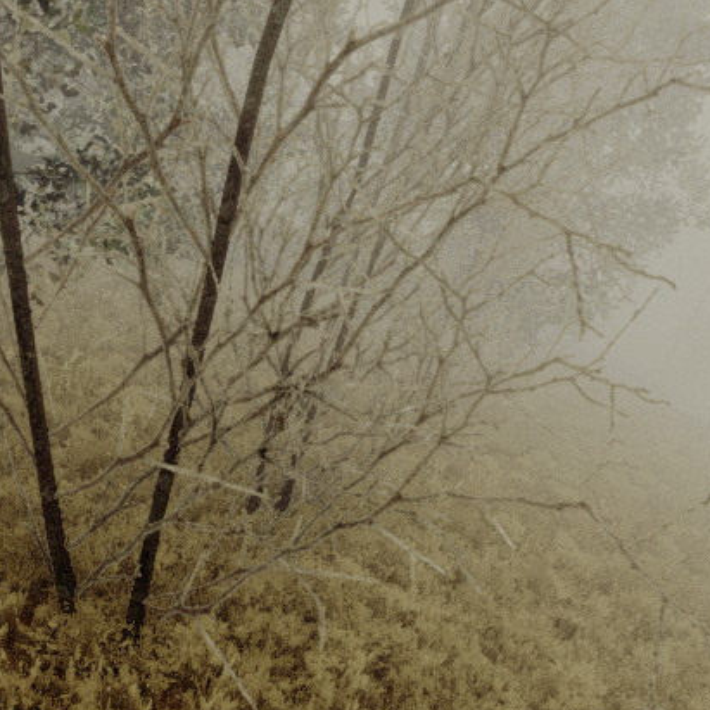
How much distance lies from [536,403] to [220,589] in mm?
15129

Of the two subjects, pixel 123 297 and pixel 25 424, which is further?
pixel 123 297

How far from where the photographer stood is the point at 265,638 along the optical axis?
4865 mm

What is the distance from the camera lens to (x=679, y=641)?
702cm

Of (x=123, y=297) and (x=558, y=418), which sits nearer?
(x=123, y=297)

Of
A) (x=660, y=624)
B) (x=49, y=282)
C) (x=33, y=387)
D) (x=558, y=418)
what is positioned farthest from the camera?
(x=558, y=418)

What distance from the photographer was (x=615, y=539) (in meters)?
2.46

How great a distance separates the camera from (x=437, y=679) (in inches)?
205

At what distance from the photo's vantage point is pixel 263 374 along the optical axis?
1263 centimetres

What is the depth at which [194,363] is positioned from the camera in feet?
11.4

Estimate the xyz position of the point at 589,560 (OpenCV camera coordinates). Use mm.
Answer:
(3464, 3096, 8197)

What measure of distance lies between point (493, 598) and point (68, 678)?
16.5 ft

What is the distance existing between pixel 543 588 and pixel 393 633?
2.57 meters

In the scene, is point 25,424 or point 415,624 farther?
point 25,424

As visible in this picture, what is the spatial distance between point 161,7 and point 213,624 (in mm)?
4921

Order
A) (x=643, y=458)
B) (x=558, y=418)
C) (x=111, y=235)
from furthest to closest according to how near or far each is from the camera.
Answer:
(x=558, y=418), (x=643, y=458), (x=111, y=235)

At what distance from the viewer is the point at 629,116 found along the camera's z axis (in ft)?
53.4

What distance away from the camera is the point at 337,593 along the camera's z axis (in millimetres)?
5623

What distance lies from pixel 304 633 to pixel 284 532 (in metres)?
1.48

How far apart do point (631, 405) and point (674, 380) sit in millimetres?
23164

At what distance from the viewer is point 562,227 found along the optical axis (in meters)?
2.79

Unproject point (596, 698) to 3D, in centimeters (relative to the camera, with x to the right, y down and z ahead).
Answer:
(246, 354, 549)
